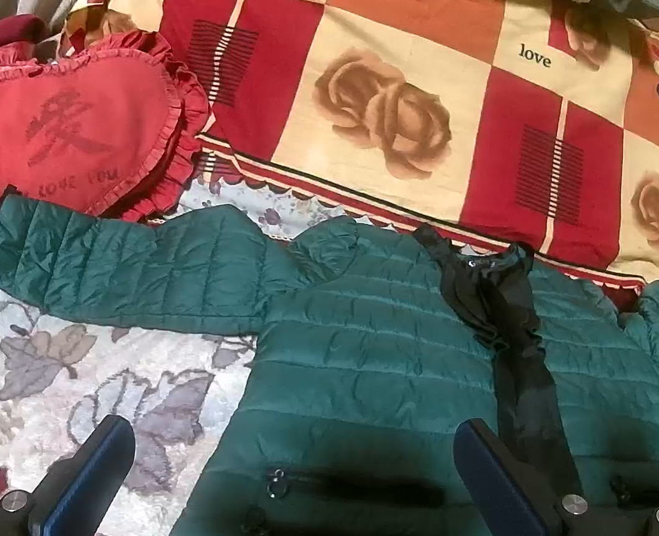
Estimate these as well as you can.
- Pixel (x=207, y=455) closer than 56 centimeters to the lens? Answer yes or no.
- yes
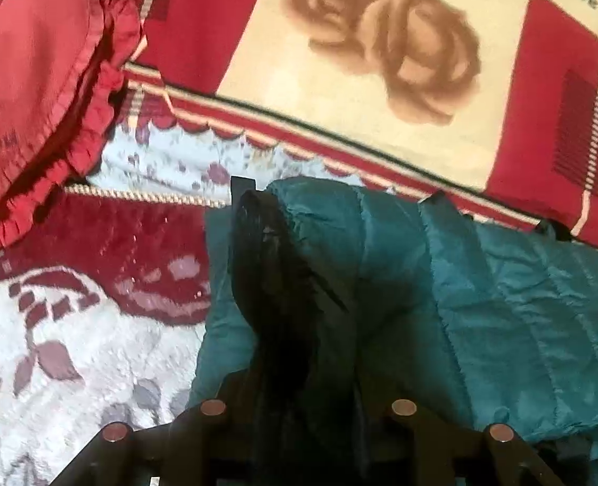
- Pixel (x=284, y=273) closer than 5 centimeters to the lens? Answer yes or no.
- no
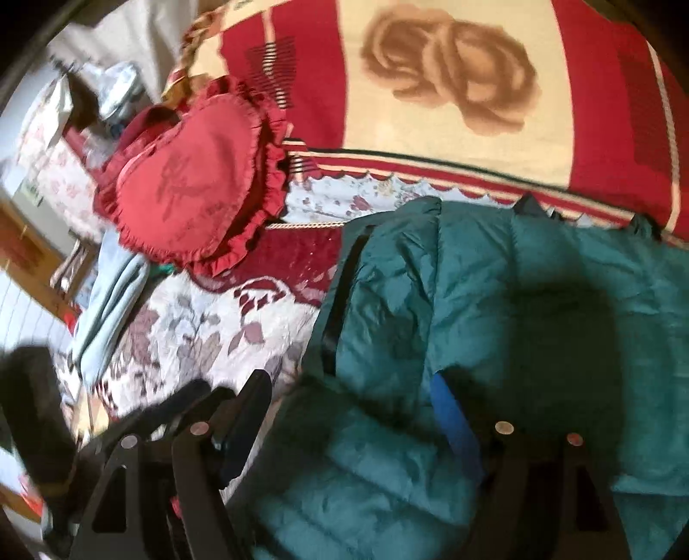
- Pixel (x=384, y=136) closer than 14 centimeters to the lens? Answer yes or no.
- no
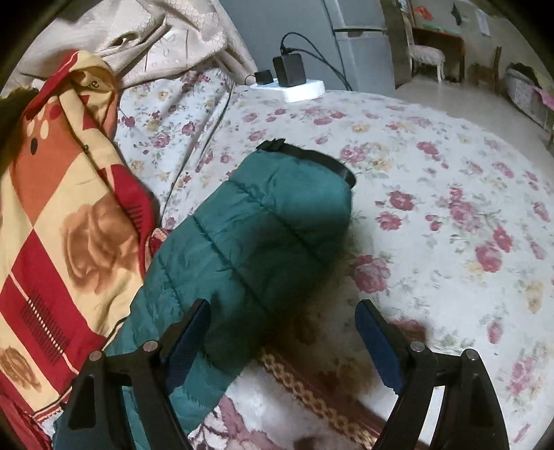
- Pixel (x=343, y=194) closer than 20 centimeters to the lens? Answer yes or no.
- yes
